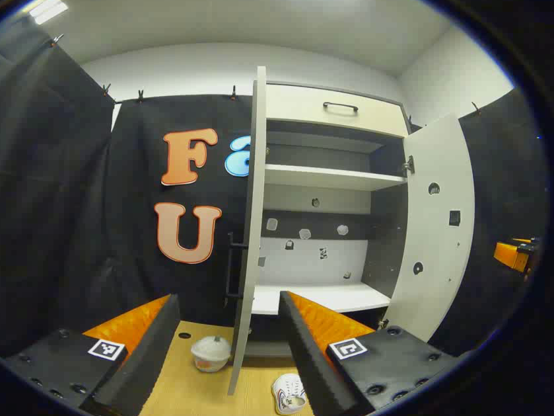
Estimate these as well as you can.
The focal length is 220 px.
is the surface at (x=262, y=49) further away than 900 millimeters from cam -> Yes
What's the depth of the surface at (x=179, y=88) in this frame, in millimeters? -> About 1092 millimeters
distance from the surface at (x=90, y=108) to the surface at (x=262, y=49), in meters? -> About 1.630 meters
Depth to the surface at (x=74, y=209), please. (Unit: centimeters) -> About 55.8 centimeters
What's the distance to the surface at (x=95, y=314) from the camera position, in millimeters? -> About 544 millimeters
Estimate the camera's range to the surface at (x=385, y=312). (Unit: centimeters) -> About 55.7 centimeters
